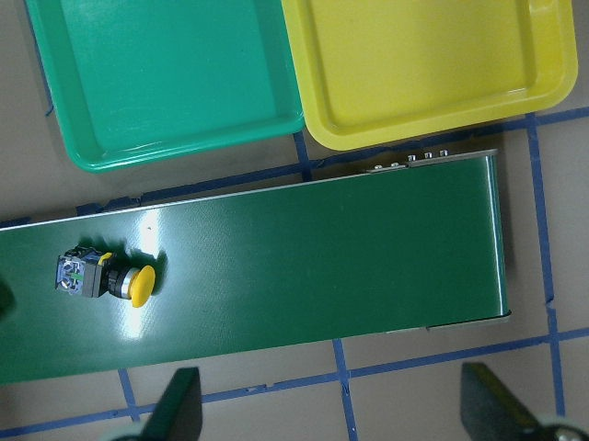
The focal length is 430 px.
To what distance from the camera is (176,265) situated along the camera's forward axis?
39.7cm

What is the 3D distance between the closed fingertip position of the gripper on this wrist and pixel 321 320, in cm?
24.4

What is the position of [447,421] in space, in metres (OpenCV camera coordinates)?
(0.174, 0.231, 0.491)

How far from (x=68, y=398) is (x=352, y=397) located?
0.327 m

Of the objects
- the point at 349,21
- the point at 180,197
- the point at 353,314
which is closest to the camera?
the point at 353,314

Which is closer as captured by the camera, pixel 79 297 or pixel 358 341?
pixel 79 297

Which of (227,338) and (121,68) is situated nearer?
(227,338)

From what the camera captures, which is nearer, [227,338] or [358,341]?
[227,338]

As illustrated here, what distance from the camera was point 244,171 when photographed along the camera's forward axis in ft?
1.488

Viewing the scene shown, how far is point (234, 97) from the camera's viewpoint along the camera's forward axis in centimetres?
44.0

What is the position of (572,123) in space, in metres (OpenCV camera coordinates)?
(0.286, -0.101, 0.441)

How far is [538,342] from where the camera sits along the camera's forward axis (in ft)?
1.562

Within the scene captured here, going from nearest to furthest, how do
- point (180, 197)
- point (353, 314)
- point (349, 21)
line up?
1. point (353, 314)
2. point (349, 21)
3. point (180, 197)

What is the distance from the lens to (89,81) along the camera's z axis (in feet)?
1.441

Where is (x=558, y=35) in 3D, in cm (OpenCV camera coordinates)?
(25.0, -17.7, 40.6)

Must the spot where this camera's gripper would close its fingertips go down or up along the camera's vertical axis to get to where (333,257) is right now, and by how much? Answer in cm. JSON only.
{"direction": "up", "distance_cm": 2.3}

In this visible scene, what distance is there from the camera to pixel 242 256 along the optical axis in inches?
15.54

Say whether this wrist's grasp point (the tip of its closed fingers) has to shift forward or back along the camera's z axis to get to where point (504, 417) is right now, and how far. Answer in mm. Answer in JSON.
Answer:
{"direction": "back", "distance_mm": 46}

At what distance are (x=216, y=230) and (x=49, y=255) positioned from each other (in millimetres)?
159

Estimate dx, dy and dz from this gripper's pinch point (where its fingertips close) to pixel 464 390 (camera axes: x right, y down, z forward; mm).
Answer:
(44, -1, -17)

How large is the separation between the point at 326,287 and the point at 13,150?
1.185 feet

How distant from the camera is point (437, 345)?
47.8 centimetres

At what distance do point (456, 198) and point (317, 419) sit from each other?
0.296m

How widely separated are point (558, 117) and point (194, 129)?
0.376 meters

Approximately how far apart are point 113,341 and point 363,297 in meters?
0.240

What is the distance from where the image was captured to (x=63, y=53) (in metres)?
0.426

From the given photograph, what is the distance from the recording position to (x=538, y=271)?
46.4 centimetres
